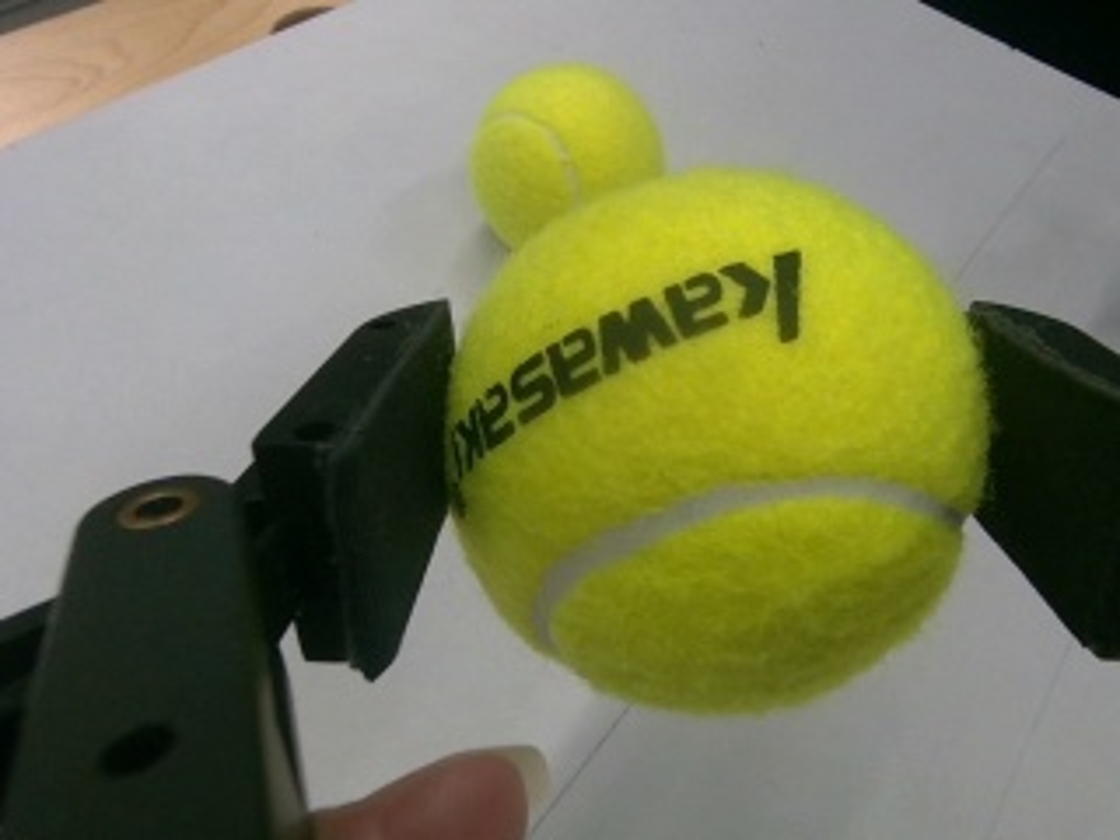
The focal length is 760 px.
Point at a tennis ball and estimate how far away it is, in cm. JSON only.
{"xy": [715, 397], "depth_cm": 7.9}
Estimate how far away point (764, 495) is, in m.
0.078
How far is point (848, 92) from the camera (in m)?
0.373
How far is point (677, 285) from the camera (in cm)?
8.2
